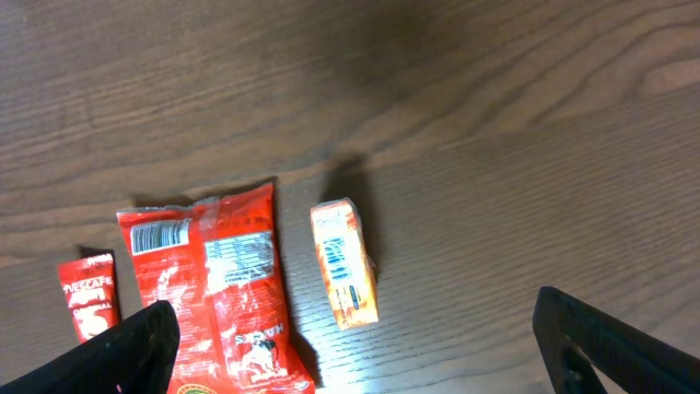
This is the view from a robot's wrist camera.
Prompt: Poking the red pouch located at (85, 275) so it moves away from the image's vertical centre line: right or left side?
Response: right

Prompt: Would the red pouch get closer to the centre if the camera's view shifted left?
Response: yes

